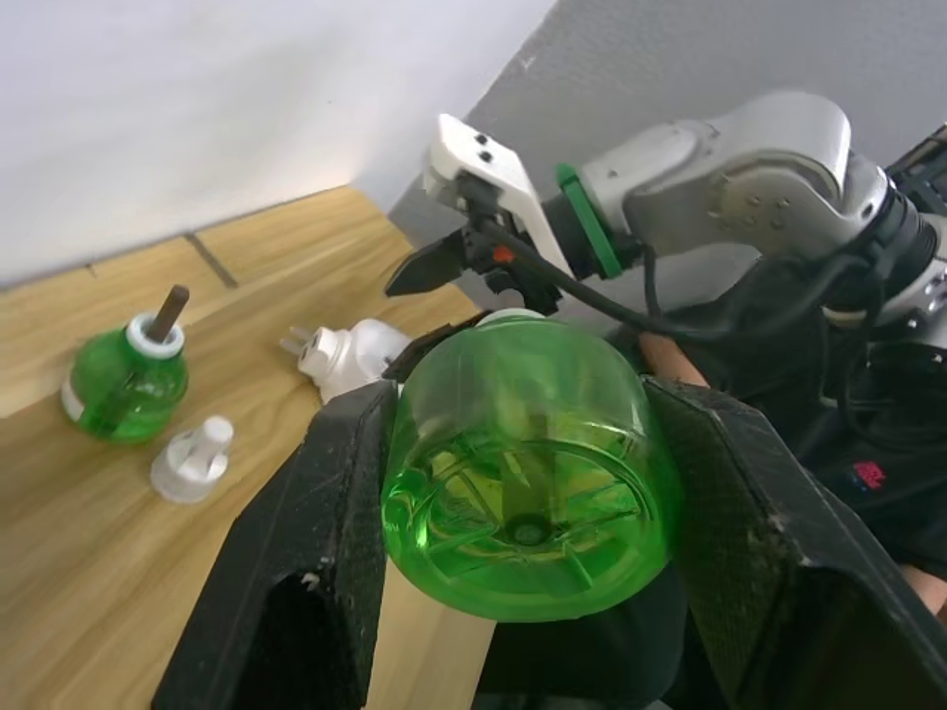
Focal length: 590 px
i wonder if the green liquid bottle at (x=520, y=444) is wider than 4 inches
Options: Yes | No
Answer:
No
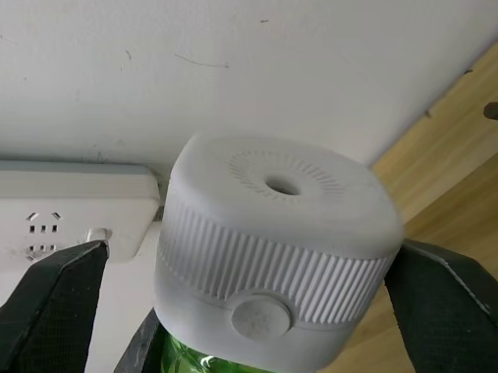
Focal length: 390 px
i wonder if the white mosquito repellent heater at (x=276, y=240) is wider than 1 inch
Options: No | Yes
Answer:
Yes
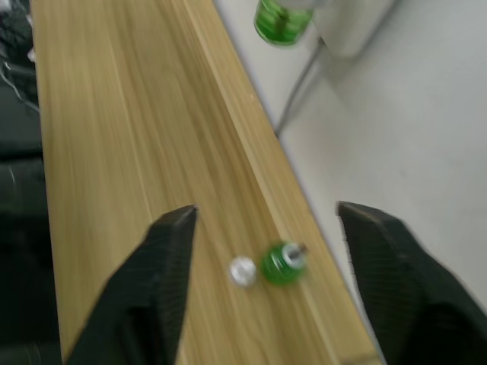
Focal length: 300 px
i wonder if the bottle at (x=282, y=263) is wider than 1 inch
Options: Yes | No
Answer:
Yes
